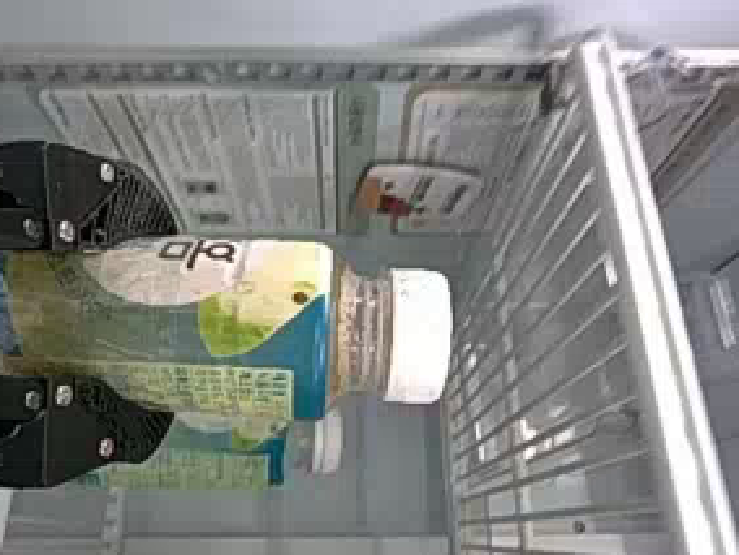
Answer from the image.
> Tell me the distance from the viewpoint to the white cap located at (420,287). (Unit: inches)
The camera is 6.4 in from the white cap located at (420,287).
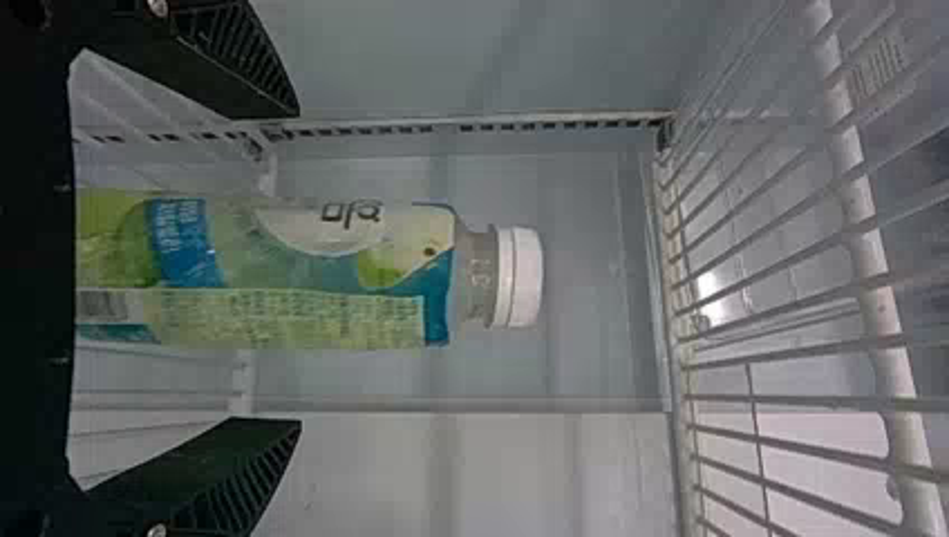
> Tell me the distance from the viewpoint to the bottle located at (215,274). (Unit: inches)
The camera is 6.4 in from the bottle located at (215,274).
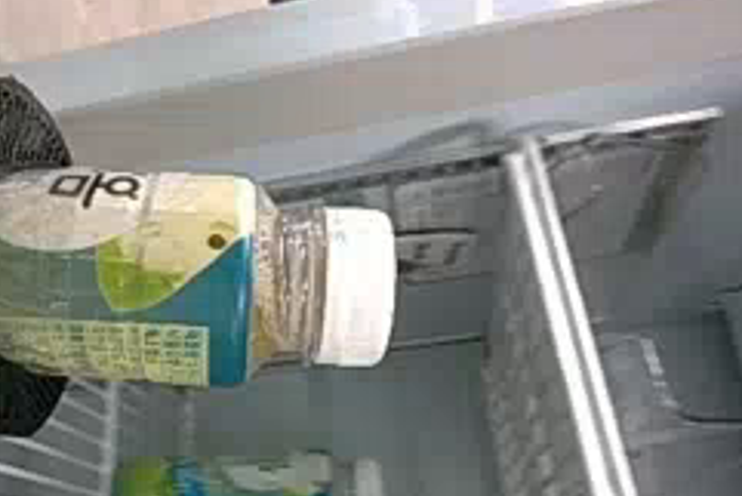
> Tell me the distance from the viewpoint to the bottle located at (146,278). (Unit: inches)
The camera is 5.8 in from the bottle located at (146,278).
